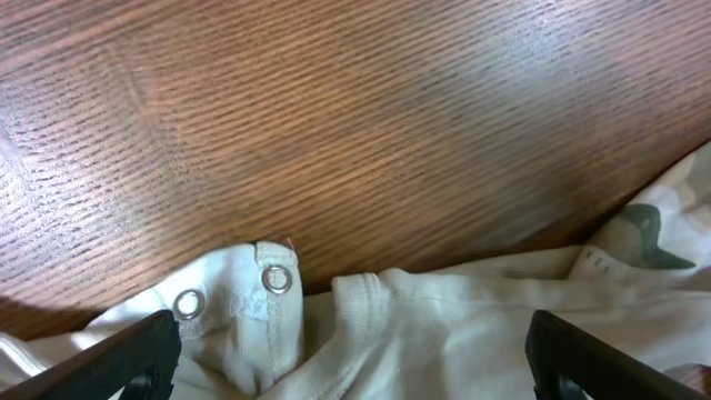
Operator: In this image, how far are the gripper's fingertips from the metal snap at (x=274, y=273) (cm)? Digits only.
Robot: 3.6
